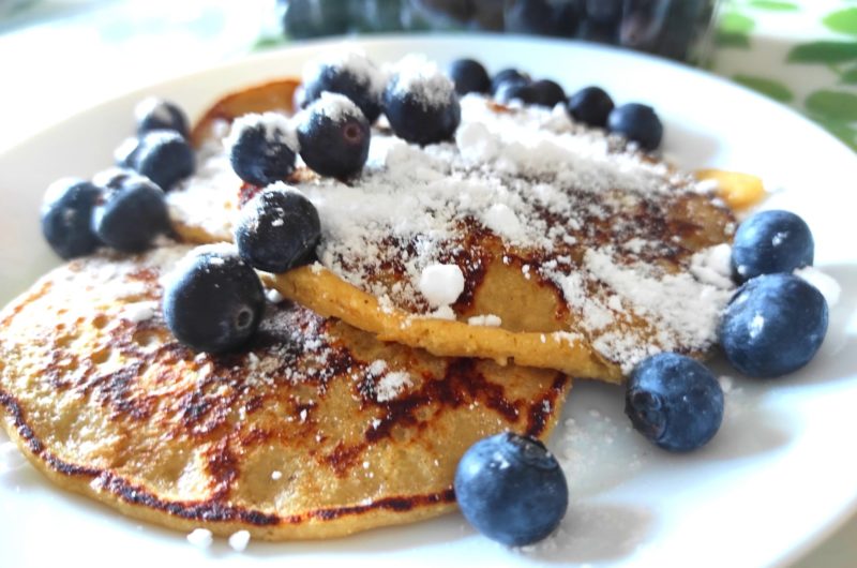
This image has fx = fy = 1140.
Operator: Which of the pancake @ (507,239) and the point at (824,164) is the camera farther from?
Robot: the point at (824,164)
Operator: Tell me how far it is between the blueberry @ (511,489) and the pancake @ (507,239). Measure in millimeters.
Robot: 44 millimeters
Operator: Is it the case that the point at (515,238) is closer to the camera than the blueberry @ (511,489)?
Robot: no
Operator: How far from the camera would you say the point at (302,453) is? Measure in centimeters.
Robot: 16.0 centimeters
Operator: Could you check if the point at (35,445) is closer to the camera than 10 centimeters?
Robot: no
